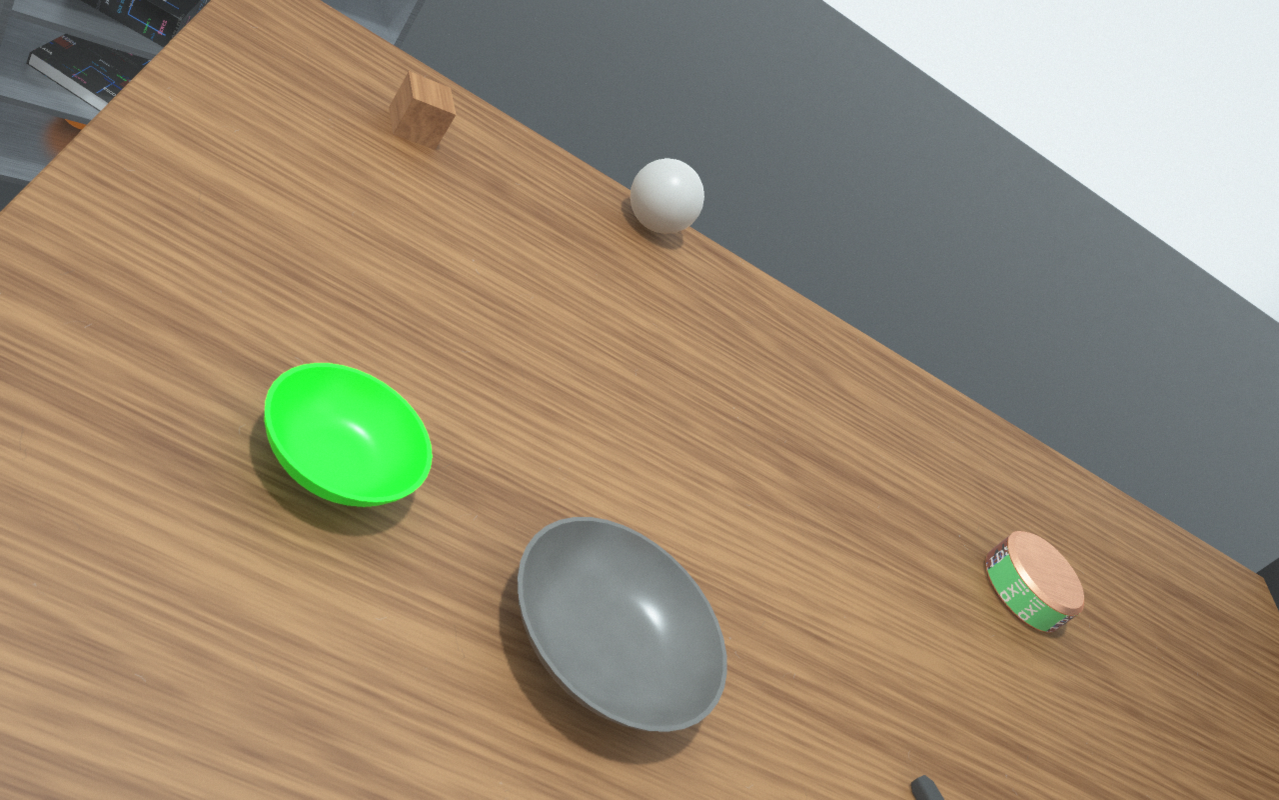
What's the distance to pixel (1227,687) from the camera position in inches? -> approximately 44.6 inches
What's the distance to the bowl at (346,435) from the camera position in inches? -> approximately 27.5 inches
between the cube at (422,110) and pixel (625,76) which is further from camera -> pixel (625,76)
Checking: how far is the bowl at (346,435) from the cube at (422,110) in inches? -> approximately 13.6 inches
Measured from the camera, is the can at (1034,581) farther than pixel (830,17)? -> no
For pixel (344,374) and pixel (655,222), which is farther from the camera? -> pixel (655,222)
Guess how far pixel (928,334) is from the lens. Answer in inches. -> approximately 132.9 inches
